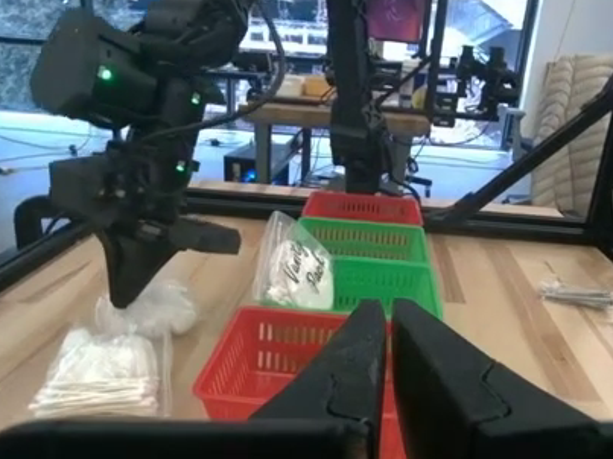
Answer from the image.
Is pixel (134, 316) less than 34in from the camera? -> yes
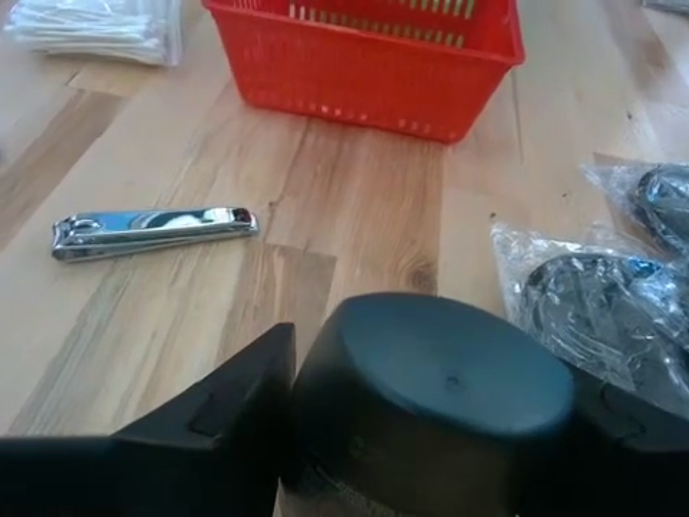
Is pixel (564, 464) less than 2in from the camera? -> no
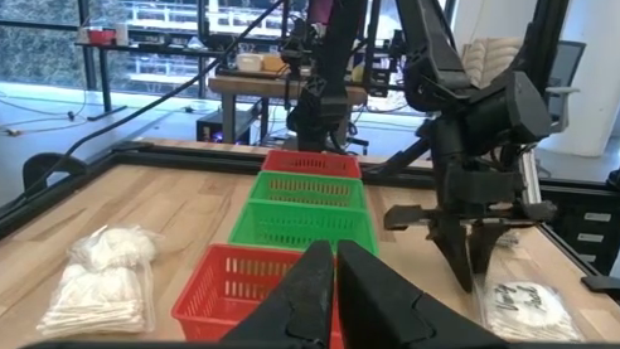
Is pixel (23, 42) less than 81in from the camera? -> no
